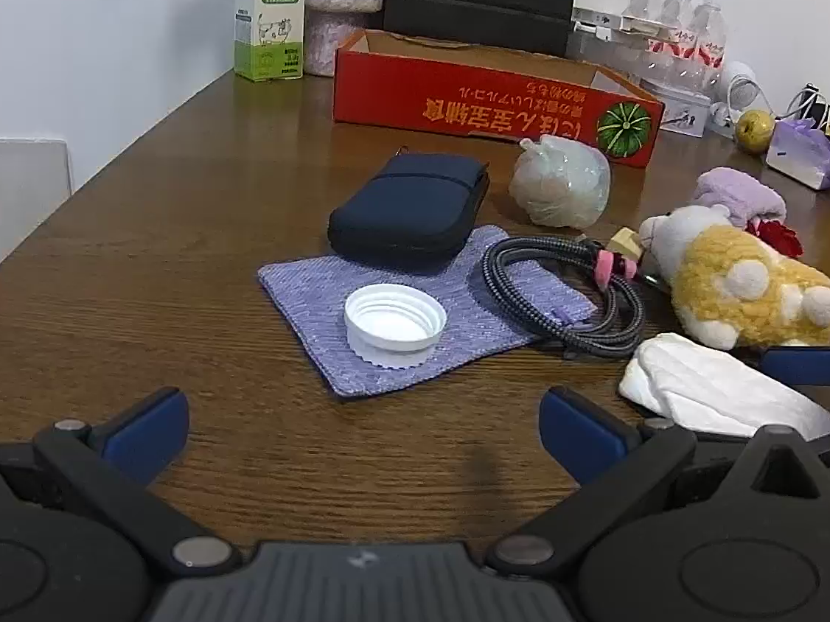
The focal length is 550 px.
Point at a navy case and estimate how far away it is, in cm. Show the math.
Location: (410, 219)
Opposite edges: (341, 205), (475, 215)
Span in pixels = √((475 − 341)² + (215 − 205)²) = 134 px
Real span ≈ 7.1 cm
Depth = focal length × real span / span in pixels = 550 × 7.1 / 134 = 29.1 cm
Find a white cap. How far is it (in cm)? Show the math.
Location: (394, 322)
Opposite edges: (346, 326), (444, 326)
Span in pixels = 444 − 346 = 98 px
Real span ≈ 3.9 cm
Depth = focal length × real span / span in pixels = 550 × 3.9 / 98 = 21.9 cm
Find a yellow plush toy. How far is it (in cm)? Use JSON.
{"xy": [734, 292], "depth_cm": 21.6}
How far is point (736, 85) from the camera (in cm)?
72.1
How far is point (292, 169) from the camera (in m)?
0.403
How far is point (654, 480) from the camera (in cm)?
7.1
